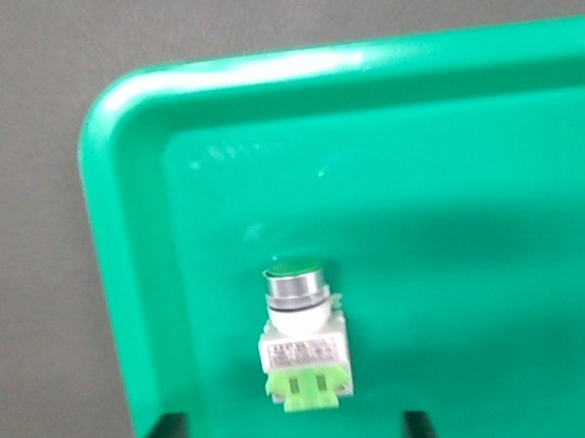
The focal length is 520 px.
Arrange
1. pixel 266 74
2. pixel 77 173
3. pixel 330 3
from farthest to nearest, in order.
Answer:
1. pixel 77 173
2. pixel 330 3
3. pixel 266 74

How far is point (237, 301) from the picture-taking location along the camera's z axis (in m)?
0.248

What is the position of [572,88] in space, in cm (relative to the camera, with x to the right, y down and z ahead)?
(11.9, -5.6, 21.7)

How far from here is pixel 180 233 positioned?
24.5cm

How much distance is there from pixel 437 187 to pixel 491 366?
9.1cm

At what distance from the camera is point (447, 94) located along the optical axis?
219mm

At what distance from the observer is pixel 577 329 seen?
234 millimetres

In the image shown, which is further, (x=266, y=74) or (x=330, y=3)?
(x=330, y=3)

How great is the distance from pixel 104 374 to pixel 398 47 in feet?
0.675

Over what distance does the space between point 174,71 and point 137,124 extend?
28 millimetres

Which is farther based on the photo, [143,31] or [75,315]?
[75,315]

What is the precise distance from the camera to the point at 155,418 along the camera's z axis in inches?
9.10

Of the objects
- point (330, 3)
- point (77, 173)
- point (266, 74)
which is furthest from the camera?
point (77, 173)

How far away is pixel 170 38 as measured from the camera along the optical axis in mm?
235

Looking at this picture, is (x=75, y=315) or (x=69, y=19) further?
(x=75, y=315)

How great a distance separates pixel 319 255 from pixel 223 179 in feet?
0.182

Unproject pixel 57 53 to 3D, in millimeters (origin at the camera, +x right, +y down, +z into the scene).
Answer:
(-102, -72, 240)

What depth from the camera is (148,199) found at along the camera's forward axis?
0.763 ft

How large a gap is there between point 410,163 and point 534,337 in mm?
103

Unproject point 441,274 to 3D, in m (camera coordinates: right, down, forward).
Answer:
(0.070, 0.026, 0.237)

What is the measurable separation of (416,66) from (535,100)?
0.206 ft

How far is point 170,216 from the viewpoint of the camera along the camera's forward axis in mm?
244

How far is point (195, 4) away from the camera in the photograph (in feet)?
0.761
